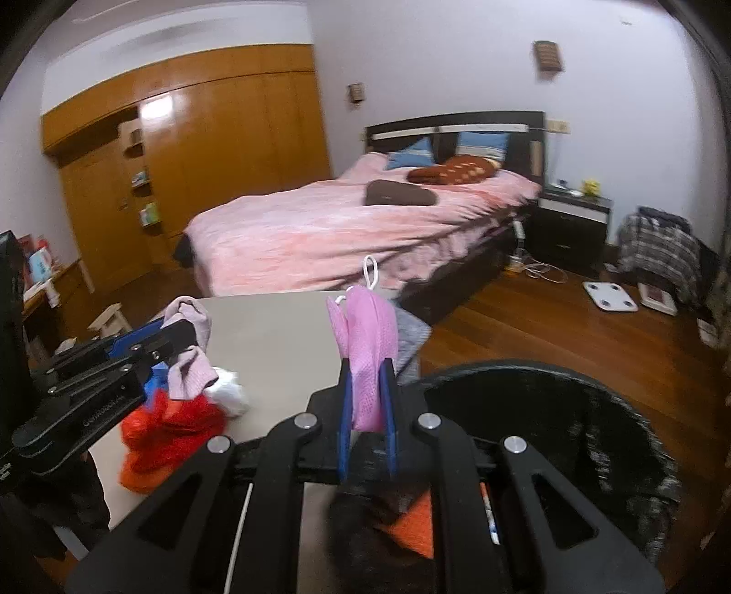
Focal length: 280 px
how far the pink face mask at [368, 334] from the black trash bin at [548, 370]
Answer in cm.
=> 26.4 centimetres.
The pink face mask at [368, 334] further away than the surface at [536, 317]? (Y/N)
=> N.
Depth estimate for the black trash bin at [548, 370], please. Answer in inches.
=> 10.9 inches.
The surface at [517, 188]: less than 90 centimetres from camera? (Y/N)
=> N.
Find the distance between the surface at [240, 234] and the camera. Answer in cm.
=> 85.4 centimetres.
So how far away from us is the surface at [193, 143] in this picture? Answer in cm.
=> 226.5 centimetres.
